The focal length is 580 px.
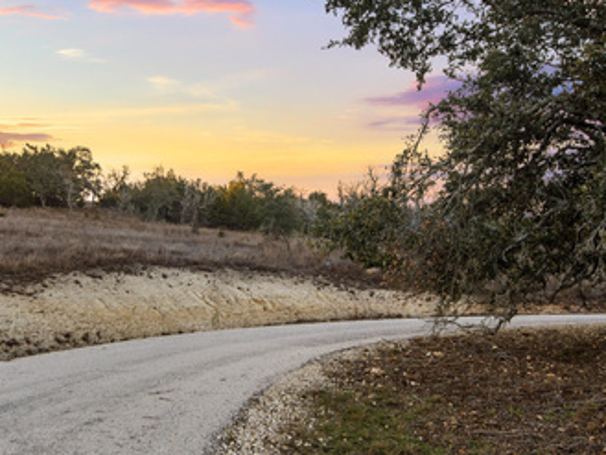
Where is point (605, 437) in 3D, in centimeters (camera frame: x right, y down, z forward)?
(346, 243, 677)

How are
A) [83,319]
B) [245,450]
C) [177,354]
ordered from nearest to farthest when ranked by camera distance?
[245,450]
[177,354]
[83,319]

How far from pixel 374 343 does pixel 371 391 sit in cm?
474

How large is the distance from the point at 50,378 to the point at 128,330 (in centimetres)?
607

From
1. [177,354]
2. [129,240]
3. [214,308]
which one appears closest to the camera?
[177,354]

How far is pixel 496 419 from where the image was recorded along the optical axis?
7.78 metres

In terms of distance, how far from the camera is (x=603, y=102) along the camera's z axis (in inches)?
342

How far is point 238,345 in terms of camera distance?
1423cm

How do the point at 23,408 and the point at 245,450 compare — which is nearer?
the point at 245,450

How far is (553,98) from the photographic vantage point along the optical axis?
30.0 ft

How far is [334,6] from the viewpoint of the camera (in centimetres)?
1180

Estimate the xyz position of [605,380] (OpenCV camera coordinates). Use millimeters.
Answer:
(4798, 2460, 9463)

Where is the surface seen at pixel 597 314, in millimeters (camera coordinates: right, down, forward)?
(10566, 3172, 21516)

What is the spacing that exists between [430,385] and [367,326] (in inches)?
319

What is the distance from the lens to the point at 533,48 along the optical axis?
10.2m

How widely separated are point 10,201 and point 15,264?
39173 millimetres

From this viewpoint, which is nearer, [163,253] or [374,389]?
[374,389]

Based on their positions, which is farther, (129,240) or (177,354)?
(129,240)

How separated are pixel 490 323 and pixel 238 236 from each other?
30.4 meters

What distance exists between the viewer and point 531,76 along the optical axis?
10.1 metres

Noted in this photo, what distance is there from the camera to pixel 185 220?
60952mm

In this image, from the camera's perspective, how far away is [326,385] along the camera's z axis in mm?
9946

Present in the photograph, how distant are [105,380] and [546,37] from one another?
963cm
